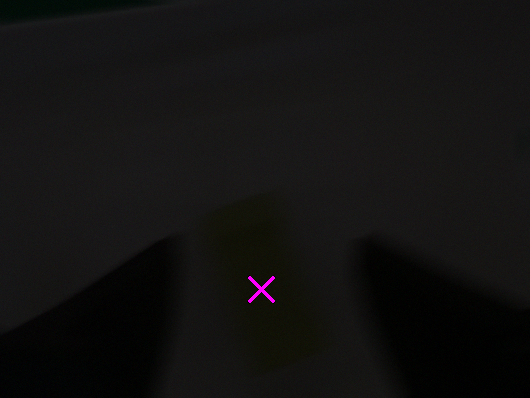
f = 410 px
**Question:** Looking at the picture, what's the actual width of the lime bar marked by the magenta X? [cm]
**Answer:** 2.9 centimeters.

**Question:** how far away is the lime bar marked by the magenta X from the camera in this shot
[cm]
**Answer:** 16.2 centimeters.

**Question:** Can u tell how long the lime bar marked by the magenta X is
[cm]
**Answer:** 6.8 centimeters.

